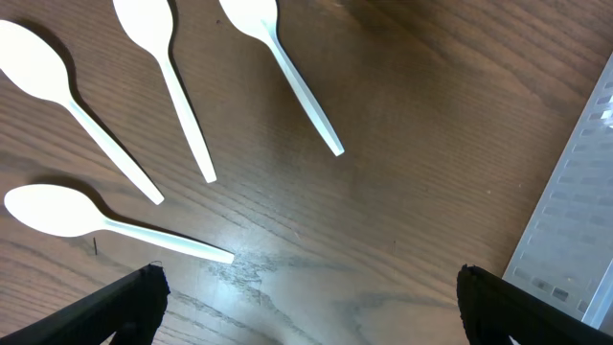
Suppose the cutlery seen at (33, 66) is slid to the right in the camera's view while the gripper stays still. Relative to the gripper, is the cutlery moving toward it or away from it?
toward it
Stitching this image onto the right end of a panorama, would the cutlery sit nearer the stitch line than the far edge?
yes
